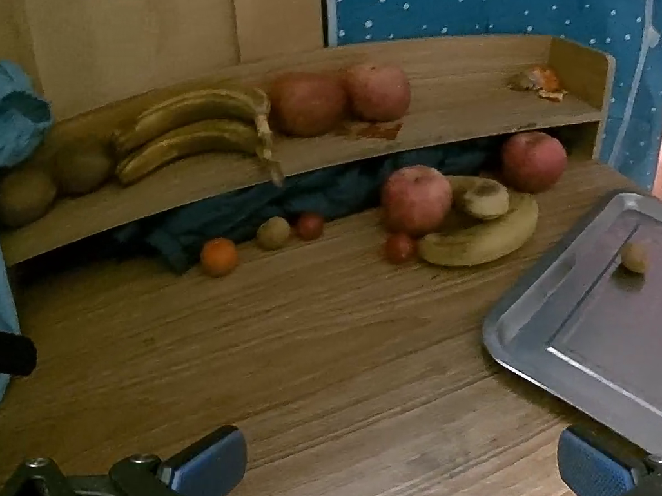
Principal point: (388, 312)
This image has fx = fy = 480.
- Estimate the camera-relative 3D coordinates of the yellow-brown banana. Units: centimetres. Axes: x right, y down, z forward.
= (5.9, -5.6, 37.4)
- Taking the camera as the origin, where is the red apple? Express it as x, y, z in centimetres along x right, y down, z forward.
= (1.3, -9.5, 38.8)
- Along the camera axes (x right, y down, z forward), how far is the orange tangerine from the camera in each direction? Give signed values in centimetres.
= (-14.9, -4.8, 37.3)
